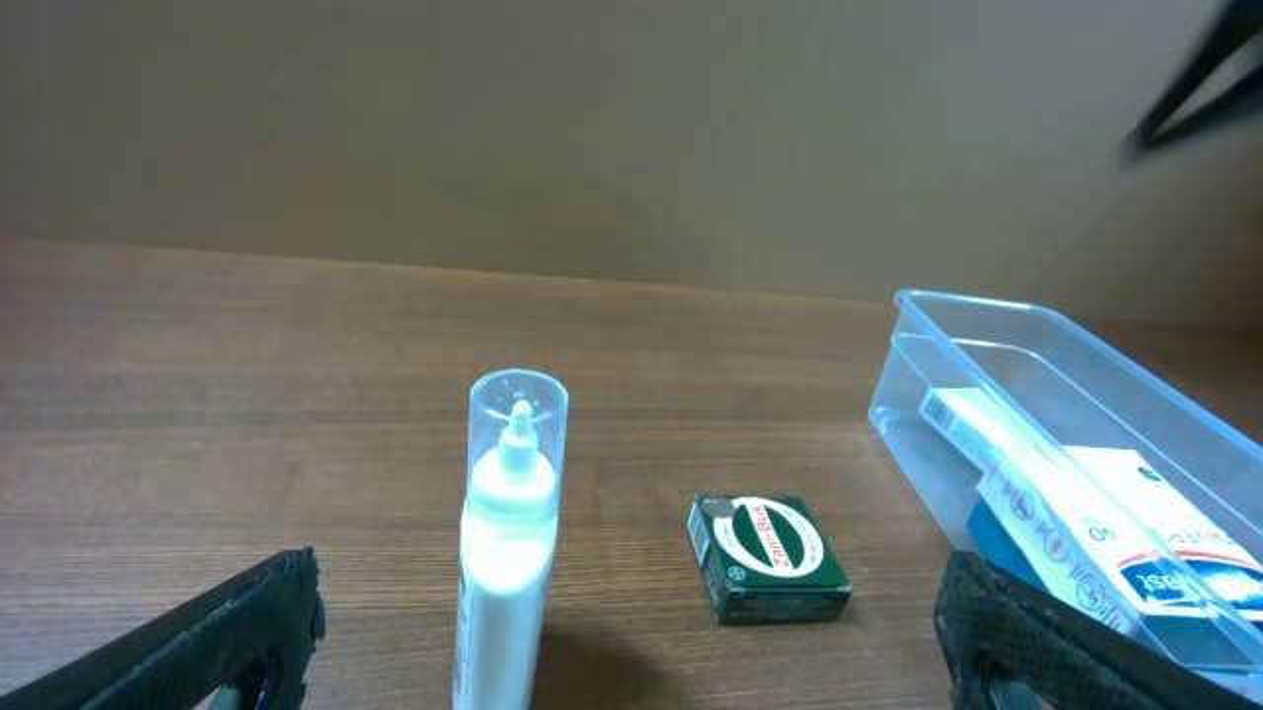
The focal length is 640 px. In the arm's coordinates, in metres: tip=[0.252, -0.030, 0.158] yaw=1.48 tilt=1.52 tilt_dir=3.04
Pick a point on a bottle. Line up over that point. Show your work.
Bottle: pixel (516, 584)
Spot straight below the gripper: below the picture
Error right in the picture ≈ -0.021 m
Error up in the picture ≈ 0.059 m
Picture right, in the arm's axes = (cos(yaw), sin(yaw)) = (cos(1.48), sin(1.48)) = (0.091, 0.996)
Picture up, in the arm's axes = (-sin(yaw), cos(yaw)) = (-0.996, 0.091)
Move = error right * picture right + error up * picture up = -0.021 * (0.091, 0.996) + 0.059 * (-0.996, 0.091) = (-0.061, -0.016) m
New position = tip + move = (0.252, -0.030) + (-0.061, -0.016) = (0.191, -0.046) m
Length of the move = sqrt((-0.061)^2 + (-0.016)^2) = 0.063 m
Already lined up (within 0.02 m)? 0.063 >= 0.02, so no
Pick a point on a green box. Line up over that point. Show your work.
Green box: pixel (774, 572)
Spot straight below the gripper: below the picture
Error right in the picture ≈ 0.091 m
Error up in the picture ≈ 0.147 m
Picture right, in the arm's axes = (cos(yaw), sin(yaw)) = (cos(1.48), sin(1.48)) = (0.091, 0.996)
Picture up, in the arm's axes = (-sin(yaw), cos(yaw)) = (-0.996, 0.091)
Move = error right * picture right + error up * picture up = 0.091 * (0.091, 0.996) + 0.147 * (-0.996, 0.091) = (-0.138, 0.104) m
New position = tip + move = (0.252, -0.030) + (-0.138, 0.104) = (0.114, 0.074) m
Length of the move = sqrt((-0.138)^2 + 0.104^2) = 0.173 m
Already lined up (within 0.02 m)? 0.173 >= 0.02, so no
